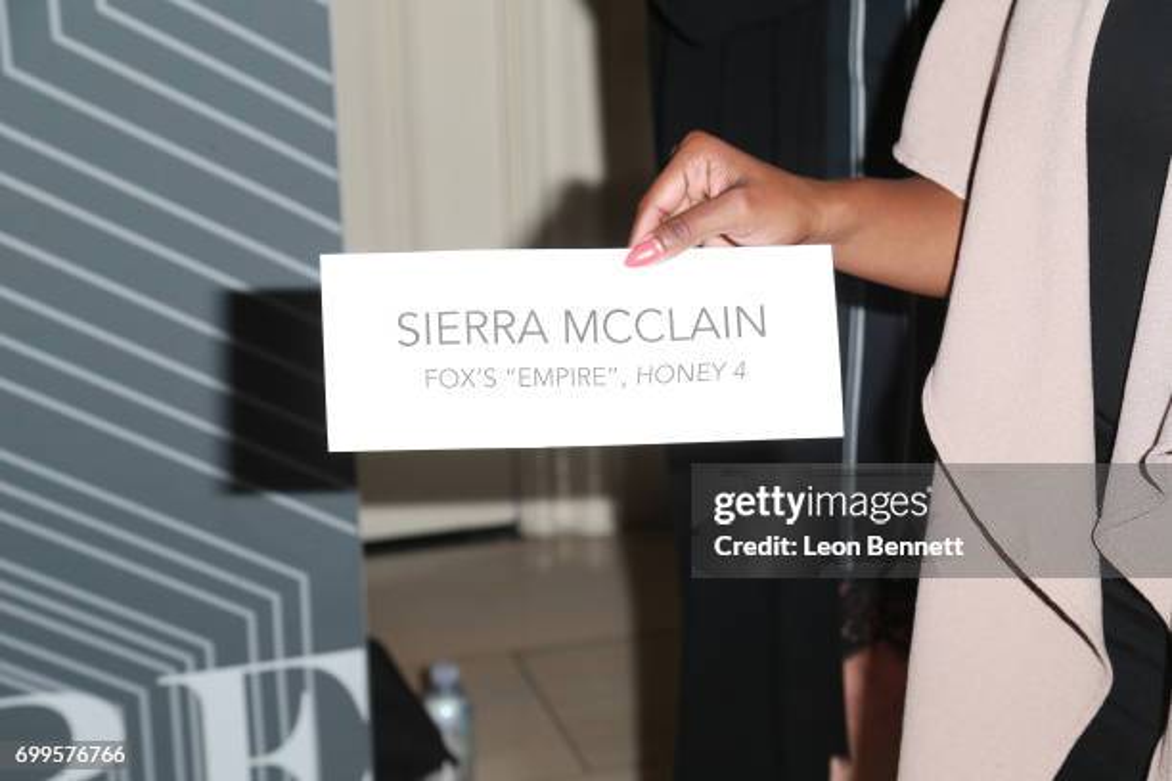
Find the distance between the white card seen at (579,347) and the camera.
around 1.27 m
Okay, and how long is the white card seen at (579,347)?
around 0.28 m
